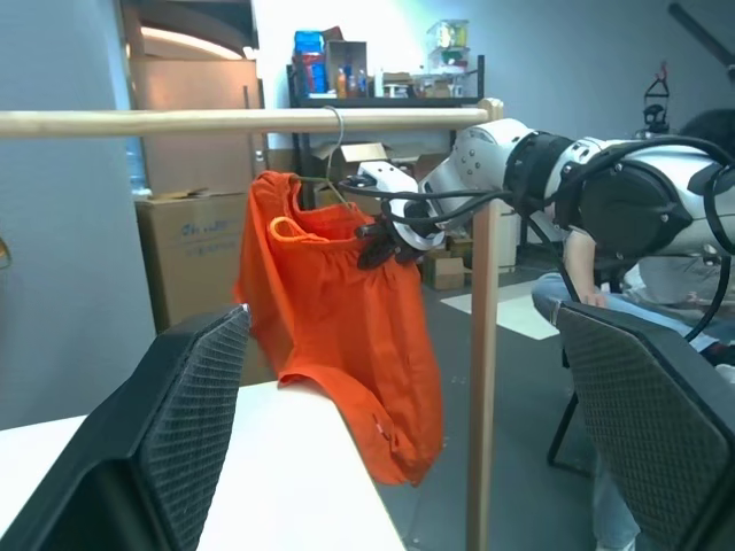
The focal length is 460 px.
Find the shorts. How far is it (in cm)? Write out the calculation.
Pixel: (338, 333)
Edges: (282, 386), (403, 264)
Apparent span = sqrt((403 - 282)**2 + (386 - 264)**2) = 172 px
Physical span ~ 20.5 cm
Depth = focal length * physical span / apparent span = 460 * 20.5 / 172 = 54.8 cm
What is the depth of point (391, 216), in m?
0.454
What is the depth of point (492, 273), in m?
0.543
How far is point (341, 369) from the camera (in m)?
0.578
